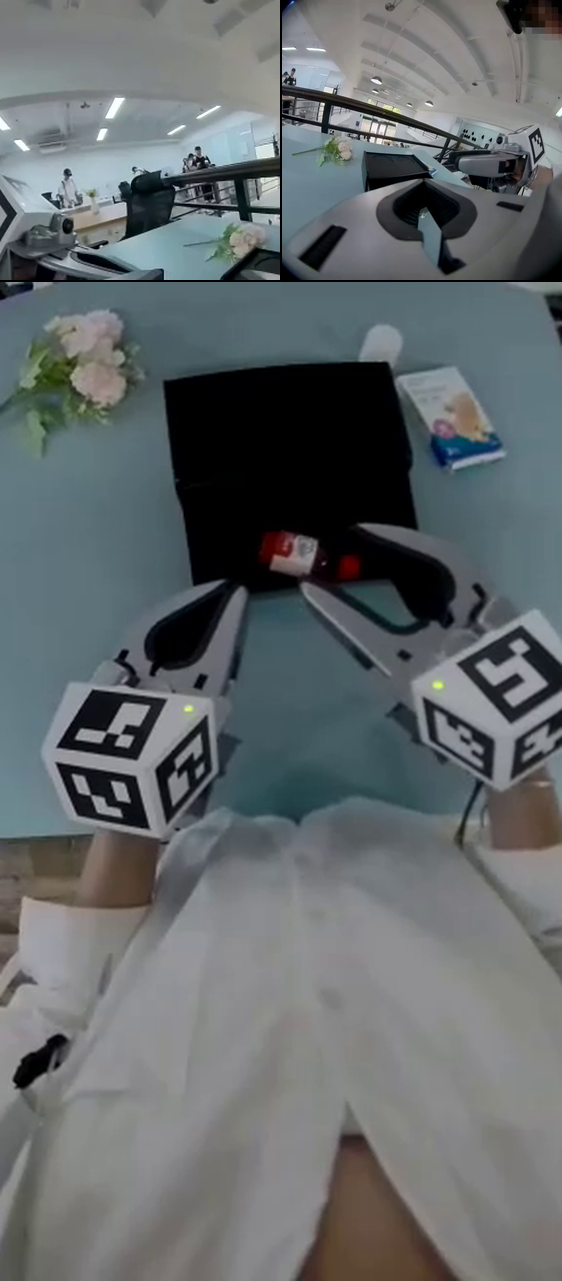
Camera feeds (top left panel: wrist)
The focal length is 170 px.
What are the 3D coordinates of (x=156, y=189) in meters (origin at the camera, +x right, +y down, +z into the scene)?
(0.118, 0.385, 1.328)

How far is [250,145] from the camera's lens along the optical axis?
13.613 ft

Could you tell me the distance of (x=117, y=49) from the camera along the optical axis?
2.379 metres

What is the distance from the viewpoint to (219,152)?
4.821m

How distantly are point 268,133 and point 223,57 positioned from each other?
250.5 centimetres

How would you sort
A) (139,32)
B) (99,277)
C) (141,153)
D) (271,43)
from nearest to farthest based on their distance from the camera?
(99,277) < (139,32) < (271,43) < (141,153)

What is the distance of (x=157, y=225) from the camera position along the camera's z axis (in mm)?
1168

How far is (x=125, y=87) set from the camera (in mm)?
2315

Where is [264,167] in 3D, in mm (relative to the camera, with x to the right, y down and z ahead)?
(502, 95, 573)

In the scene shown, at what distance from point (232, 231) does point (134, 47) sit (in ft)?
8.620

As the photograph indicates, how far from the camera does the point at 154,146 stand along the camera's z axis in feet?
19.082

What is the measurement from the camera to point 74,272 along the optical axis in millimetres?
122

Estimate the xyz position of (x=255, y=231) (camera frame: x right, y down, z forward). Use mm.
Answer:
(308, 247, 350)

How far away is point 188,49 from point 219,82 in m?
0.796

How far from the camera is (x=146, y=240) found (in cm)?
69.0

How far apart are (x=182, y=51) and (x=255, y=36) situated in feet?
5.452

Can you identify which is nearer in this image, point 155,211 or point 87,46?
point 155,211

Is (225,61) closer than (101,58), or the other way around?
(101,58)

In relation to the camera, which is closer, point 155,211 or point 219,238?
point 219,238

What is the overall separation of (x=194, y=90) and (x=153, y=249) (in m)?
2.622

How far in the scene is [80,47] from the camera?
7.270 feet

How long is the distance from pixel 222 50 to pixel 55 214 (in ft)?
12.633

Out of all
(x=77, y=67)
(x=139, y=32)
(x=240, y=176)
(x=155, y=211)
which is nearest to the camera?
(x=240, y=176)
